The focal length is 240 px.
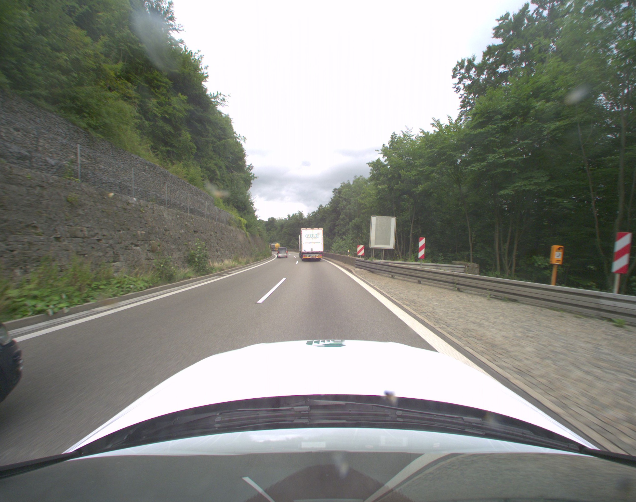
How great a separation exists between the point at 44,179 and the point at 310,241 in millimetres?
21111

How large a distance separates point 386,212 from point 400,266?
17.5 m

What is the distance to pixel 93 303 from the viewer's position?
6521mm

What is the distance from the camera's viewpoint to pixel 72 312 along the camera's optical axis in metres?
5.98

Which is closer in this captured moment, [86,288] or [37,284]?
[37,284]

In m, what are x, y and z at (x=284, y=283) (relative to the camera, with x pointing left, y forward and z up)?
(1.78, 11.09, -1.54)

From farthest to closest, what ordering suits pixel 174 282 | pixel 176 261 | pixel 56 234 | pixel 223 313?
pixel 176 261 > pixel 174 282 > pixel 56 234 > pixel 223 313

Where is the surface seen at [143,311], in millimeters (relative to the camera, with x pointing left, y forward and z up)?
(4686, 6236, -1595)

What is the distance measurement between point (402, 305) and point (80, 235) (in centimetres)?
1018

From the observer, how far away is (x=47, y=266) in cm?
624

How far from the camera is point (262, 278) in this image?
13442 mm

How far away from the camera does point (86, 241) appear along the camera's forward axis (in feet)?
25.7

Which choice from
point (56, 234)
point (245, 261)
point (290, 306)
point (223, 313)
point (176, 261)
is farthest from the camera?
point (245, 261)

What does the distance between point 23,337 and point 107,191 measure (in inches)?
307

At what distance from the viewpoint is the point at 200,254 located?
1452 centimetres

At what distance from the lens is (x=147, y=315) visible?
5.89 m

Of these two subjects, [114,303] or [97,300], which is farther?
[114,303]

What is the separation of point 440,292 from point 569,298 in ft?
11.4

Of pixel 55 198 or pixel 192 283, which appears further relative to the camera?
pixel 192 283

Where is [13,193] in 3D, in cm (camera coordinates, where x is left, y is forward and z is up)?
(812, 626, 146)

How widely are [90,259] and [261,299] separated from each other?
530 cm

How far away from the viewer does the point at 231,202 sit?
3293cm

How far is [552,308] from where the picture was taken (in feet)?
22.4
